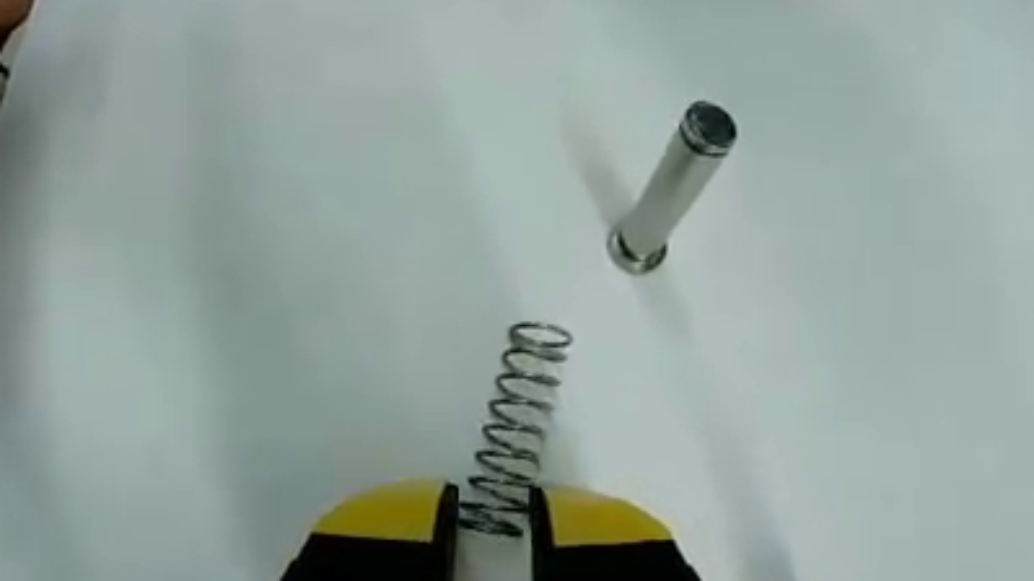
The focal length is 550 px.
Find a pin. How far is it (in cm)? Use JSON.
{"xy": [672, 190], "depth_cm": 11.5}
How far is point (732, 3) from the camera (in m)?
0.203
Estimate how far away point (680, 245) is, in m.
0.154
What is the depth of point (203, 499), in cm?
12.0
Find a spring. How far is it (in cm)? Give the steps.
Pixel: (517, 418)
Edges: (485, 420), (545, 436)
Size in pixels = √((545 − 485)² + (436 − 420)²) = 62 px
Physical size ≈ 1.6 cm
Depth = focal length × physical size / size in pixels = 550 × 1.6 / 62 = 14.2 cm
